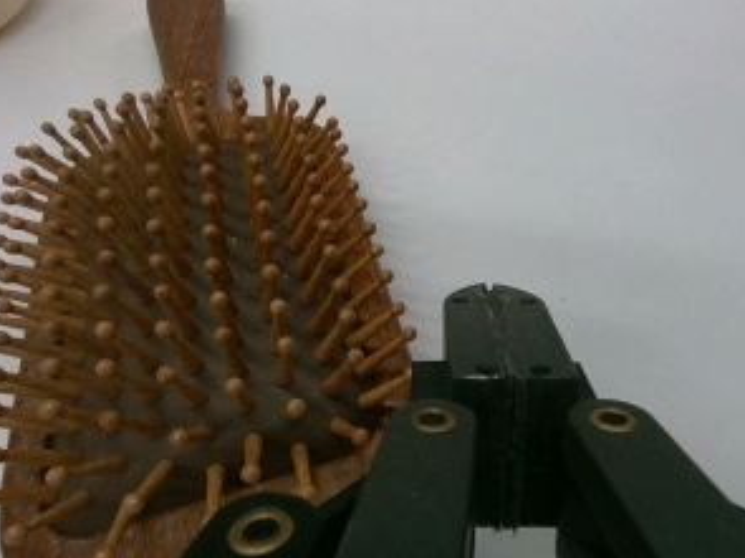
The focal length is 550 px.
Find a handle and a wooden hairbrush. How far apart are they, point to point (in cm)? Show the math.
Handle: pixel (183, 51), depth ~ 19.8 cm
Wooden hairbrush: pixel (195, 314), depth ~ 10.5 cm
Gap in the image plane ~ 10.4 cm
Depth gap = 19.8 - 10.5 = 9.3 cm
Distance = sqrt(gap in the image plane**2 + depth gap**2) = sqrt(10.4**2 + 9.3**2) = 14.0 cm
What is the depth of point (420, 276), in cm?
15.5
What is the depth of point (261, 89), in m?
0.210
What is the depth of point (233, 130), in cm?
16.3
